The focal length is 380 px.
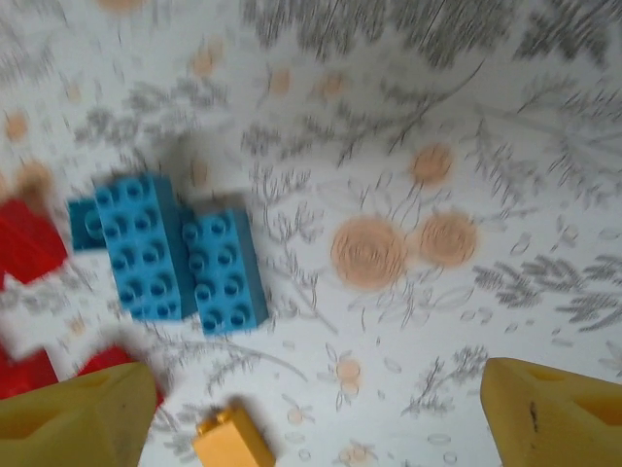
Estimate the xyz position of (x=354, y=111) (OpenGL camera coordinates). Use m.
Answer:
(0.021, 0.064, -0.200)

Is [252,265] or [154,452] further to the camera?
[154,452]

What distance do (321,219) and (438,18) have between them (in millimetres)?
117

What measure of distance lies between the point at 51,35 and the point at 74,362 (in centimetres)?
20.9

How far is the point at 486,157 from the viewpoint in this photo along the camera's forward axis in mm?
187

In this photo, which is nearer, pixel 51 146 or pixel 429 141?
pixel 429 141

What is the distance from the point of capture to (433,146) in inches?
7.57

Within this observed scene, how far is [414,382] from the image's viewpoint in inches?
7.89

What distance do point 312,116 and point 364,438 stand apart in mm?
178

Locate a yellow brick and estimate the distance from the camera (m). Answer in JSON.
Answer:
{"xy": [234, 443], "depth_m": 0.208}

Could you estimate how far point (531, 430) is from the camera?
0.074m

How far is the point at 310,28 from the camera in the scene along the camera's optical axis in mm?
202

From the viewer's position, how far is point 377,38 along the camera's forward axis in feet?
0.640

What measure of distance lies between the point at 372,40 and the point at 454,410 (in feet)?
0.647

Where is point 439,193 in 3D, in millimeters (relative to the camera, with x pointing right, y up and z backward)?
(64, 20, -193)

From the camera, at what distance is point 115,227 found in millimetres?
182

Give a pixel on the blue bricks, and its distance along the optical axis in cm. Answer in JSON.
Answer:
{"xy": [166, 248], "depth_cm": 18.5}

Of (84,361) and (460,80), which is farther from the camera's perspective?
(84,361)

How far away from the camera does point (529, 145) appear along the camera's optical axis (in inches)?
7.21
